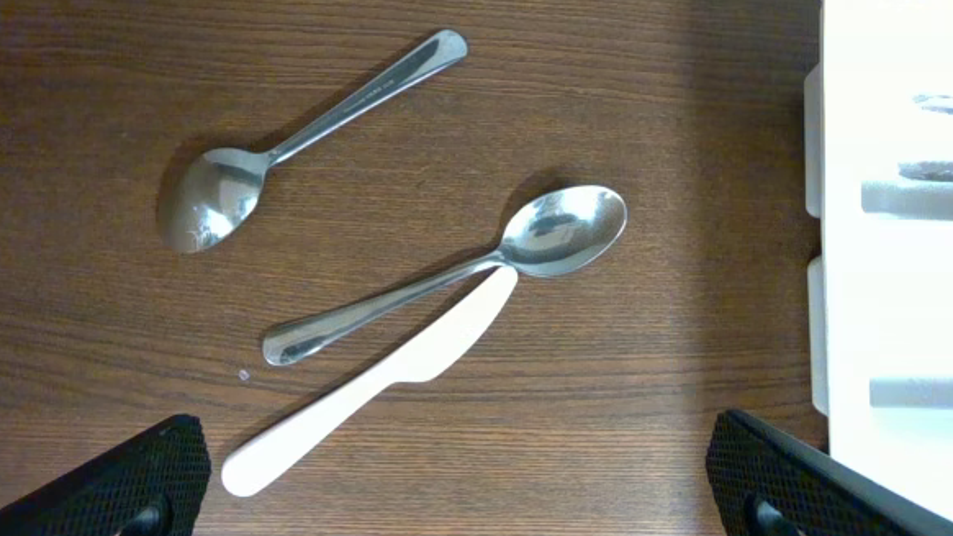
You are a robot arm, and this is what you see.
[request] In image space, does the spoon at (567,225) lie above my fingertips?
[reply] Yes
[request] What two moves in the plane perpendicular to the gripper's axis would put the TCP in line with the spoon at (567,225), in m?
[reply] Right 0.055 metres, down 0.037 metres
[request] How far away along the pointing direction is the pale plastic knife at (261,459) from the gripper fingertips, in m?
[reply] 0.120 metres
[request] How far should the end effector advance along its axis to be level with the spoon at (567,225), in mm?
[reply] 186 millimetres
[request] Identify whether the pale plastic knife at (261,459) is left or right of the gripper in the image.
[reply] Left
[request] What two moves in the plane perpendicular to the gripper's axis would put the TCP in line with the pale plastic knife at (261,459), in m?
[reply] Left 0.099 metres, down 0.135 metres
